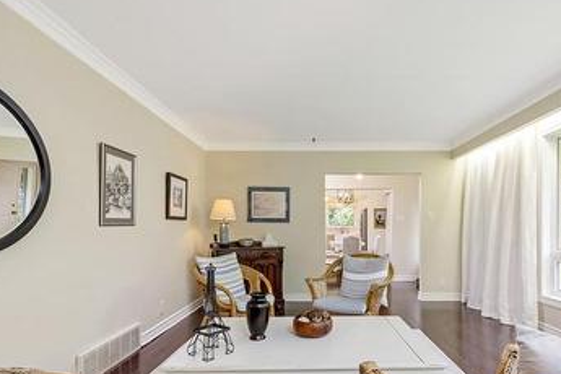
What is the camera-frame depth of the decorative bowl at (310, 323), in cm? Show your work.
Edges: (292, 323), (333, 323)
Physical size parallel to the image plane: about 25.9 cm
Apparent size = 333 - 292 = 41 px
Focal length: about 340 px
Depth = focal length * physical size / apparent size = 340 * 25.9 / 41 = 214.8 cm
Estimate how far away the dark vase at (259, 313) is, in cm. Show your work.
Edges: (259, 291), (256, 340)
Physical size parallel to the image plane: about 30.2 cm
Apparent size = sqrt((259 - 256)^2 + (340 - 291)^2) = 49 px
Depth = focal length * physical size / apparent size = 340 * 30.2 / 49 = 209.6 cm
